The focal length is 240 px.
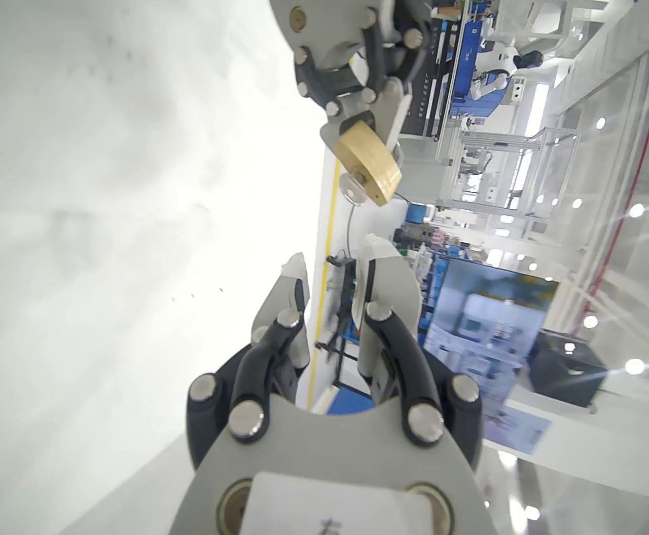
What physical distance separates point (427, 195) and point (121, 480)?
3.177 metres

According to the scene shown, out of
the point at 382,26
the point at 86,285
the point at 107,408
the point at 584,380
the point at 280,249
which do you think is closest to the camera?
the point at 382,26

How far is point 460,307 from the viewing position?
183.4cm

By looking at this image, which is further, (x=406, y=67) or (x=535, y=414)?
(x=535, y=414)

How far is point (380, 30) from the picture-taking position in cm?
11.3

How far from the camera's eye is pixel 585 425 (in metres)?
1.939

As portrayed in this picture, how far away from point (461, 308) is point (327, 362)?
74.94 inches

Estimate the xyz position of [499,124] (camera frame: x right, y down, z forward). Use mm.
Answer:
(3308, -2621, 4678)

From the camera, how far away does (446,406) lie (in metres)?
0.068

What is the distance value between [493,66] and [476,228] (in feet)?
10.129

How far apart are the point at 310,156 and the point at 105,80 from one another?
35.4 cm

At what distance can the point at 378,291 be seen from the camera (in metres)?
0.098

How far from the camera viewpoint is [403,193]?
10.028 feet

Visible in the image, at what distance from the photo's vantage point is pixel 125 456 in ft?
0.934

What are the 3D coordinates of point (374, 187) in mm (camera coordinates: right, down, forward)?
(25, -40, 138)

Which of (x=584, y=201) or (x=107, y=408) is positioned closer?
(x=107, y=408)

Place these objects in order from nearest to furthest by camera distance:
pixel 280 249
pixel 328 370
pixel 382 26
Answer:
1. pixel 382 26
2. pixel 280 249
3. pixel 328 370

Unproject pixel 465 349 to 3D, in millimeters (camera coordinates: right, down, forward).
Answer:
(1072, 732, 1932)

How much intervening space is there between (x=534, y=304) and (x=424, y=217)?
11.071 feet

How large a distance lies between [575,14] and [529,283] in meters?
5.495

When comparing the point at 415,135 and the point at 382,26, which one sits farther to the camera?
the point at 415,135

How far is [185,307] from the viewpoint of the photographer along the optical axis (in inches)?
12.67

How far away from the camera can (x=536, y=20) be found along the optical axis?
382.3cm
